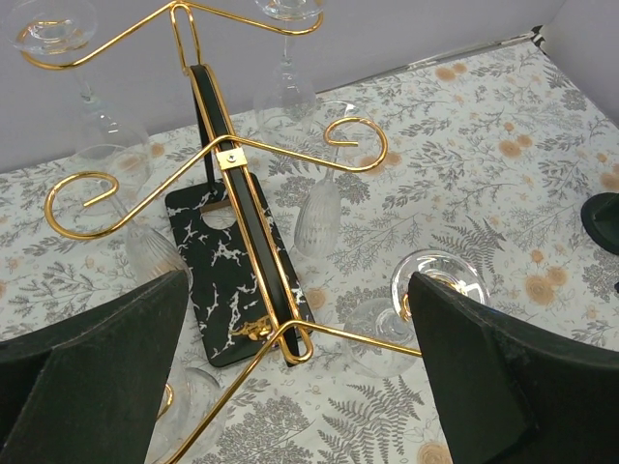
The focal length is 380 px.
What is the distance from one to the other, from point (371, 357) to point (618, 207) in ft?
1.568

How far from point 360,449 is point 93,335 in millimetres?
440

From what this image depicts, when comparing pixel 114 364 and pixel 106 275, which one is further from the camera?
pixel 106 275

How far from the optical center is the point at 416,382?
481 mm

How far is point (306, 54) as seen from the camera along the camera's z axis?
0.636 m

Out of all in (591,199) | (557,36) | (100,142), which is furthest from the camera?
(557,36)

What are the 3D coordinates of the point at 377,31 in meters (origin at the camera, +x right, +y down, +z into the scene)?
(0.133, -0.358, 0.660)

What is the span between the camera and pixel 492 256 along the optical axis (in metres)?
0.572

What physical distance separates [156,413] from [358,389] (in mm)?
395

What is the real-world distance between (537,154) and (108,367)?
77.0cm

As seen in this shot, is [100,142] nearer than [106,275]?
Yes

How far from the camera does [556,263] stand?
576mm

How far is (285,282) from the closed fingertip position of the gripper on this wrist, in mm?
109

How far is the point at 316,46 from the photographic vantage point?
0.632m

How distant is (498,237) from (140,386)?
1.963 feet

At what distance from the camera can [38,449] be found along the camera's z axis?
0.225 feet

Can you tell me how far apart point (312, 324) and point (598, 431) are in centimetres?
19.2

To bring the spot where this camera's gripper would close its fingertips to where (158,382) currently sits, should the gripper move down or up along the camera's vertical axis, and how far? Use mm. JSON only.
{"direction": "down", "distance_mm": 29}

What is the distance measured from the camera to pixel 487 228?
1.951 feet

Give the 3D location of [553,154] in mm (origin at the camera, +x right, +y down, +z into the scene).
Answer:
(455, -147, 677)

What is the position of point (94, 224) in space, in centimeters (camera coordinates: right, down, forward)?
(-29.9, -1.6, 54.3)

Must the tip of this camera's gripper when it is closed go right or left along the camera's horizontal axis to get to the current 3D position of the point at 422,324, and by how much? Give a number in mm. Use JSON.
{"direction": "right", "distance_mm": 44}

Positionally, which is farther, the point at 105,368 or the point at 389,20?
the point at 389,20

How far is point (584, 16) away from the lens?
2.549 feet

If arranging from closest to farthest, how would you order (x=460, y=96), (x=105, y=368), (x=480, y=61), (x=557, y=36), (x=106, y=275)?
1. (x=105, y=368)
2. (x=106, y=275)
3. (x=460, y=96)
4. (x=480, y=61)
5. (x=557, y=36)

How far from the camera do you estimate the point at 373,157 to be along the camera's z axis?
0.639 metres

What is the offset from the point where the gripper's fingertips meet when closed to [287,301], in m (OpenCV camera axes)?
(-0.008, 0.026, 0.103)
